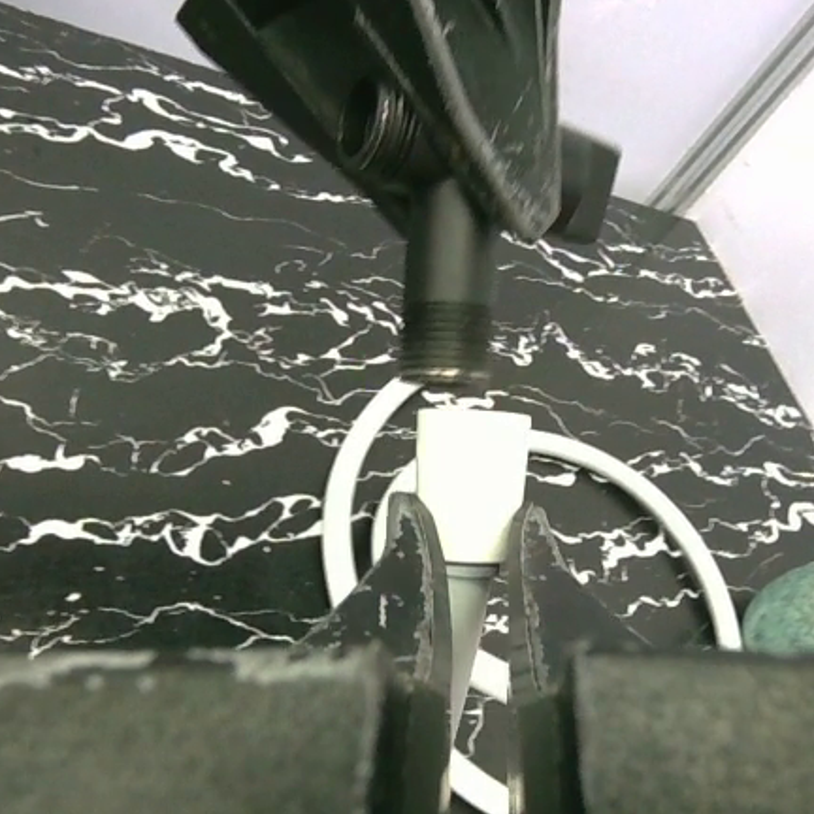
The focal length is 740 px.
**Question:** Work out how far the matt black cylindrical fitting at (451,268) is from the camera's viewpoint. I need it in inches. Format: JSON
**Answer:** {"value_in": 5.9}

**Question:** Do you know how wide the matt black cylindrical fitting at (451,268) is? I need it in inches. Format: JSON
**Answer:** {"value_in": 0.7}

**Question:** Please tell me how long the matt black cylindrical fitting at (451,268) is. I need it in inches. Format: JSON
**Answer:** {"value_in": 1.6}

